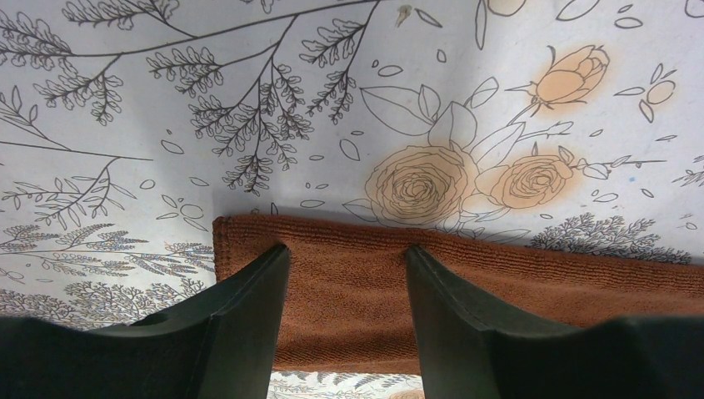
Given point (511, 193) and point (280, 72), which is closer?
point (280, 72)

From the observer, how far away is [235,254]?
14.5 centimetres

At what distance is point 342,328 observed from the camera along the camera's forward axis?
0.636 feet

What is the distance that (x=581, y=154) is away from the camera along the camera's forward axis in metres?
0.12

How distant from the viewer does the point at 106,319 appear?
18.8 centimetres

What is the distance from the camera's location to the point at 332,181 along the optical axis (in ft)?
0.41

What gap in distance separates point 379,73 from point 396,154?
2.8cm

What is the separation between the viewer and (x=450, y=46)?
0.10 meters

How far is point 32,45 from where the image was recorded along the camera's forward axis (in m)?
0.09

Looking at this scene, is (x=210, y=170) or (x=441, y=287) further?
(x=210, y=170)

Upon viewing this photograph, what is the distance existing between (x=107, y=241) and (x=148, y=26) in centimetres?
9.5

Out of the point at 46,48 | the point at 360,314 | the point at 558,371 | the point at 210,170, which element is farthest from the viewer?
the point at 360,314

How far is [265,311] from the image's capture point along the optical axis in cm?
10.8

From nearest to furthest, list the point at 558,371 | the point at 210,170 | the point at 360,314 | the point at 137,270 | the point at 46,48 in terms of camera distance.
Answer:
the point at 558,371
the point at 46,48
the point at 210,170
the point at 137,270
the point at 360,314

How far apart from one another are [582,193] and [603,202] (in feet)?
0.04

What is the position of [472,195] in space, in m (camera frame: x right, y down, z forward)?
(0.045, -0.001, 0.133)

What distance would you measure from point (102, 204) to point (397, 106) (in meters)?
0.11

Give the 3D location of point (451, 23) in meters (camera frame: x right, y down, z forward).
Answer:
(0.025, -0.045, 0.091)

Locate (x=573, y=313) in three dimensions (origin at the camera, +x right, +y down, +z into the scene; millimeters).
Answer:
(118, 61, 189)

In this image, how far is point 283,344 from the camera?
20.2cm

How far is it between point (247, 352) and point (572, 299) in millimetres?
164

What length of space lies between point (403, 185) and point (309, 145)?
37mm

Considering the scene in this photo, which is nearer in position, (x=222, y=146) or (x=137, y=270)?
(x=222, y=146)
